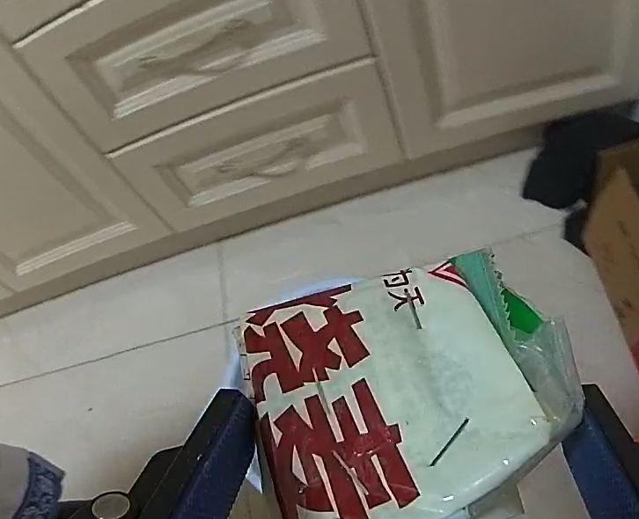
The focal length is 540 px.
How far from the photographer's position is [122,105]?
0.64 m

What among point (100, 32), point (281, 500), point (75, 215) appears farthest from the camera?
point (75, 215)

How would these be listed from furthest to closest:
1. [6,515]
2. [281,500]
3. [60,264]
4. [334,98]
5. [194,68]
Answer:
[60,264]
[334,98]
[194,68]
[6,515]
[281,500]

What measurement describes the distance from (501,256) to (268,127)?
0.39 meters

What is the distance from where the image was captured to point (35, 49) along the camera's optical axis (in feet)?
1.76

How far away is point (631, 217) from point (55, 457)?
0.98 meters

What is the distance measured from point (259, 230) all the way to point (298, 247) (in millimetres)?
85

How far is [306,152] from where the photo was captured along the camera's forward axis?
0.76 metres

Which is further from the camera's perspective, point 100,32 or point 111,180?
point 111,180

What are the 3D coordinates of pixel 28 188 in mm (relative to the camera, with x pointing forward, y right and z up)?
(729, -441, 103)

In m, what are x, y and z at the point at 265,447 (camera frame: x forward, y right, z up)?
(0.103, -0.011, -0.037)

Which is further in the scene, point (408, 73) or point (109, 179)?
point (109, 179)

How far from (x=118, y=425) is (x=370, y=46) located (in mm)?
700

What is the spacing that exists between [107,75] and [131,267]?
45.2 centimetres

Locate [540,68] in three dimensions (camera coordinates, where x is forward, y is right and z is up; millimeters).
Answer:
(670, 298, 266)

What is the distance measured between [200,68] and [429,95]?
0.30 meters

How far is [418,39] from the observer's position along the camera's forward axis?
615 millimetres

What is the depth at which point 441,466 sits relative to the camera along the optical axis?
0.09 m

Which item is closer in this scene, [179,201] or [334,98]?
[334,98]

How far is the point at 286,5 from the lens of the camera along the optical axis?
0.55 meters

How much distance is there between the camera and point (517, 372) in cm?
9.5

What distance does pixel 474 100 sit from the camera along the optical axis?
71.4 cm

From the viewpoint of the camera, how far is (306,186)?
32.61 inches
